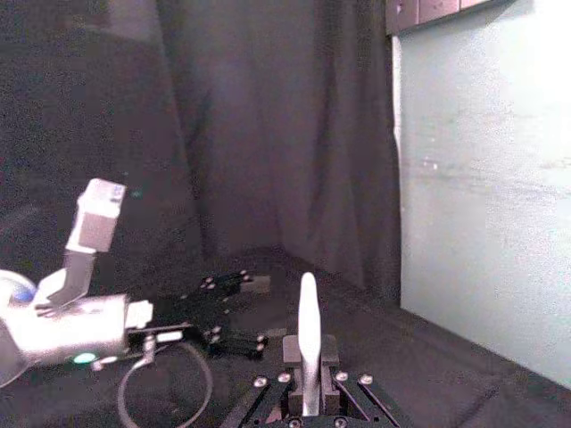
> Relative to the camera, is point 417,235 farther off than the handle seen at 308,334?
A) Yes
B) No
A
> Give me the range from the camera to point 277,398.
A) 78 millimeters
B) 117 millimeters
B
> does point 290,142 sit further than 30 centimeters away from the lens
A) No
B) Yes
B
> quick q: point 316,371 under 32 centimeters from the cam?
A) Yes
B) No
A
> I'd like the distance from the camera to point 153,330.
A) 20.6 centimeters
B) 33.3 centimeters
B
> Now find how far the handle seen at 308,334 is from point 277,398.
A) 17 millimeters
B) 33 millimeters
B
